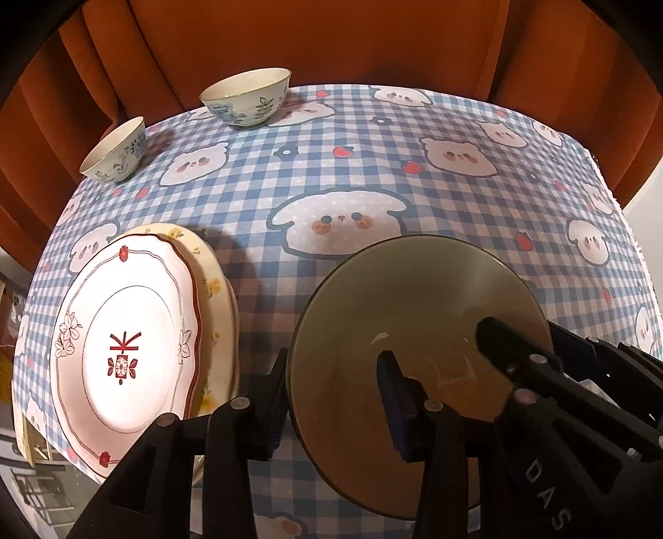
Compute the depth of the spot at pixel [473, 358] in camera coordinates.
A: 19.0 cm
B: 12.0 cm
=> B
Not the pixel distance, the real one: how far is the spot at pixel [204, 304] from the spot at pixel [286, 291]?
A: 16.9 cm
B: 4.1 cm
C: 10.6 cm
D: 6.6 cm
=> D
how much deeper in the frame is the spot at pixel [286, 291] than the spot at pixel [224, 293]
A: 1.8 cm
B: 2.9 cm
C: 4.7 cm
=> C
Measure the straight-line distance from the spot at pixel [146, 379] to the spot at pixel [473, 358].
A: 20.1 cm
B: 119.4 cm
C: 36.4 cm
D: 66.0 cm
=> A
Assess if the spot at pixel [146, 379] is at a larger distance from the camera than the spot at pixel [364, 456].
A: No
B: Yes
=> B
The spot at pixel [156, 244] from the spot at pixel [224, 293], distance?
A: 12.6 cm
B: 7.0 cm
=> B
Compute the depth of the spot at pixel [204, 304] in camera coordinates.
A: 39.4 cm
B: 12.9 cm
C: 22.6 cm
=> B
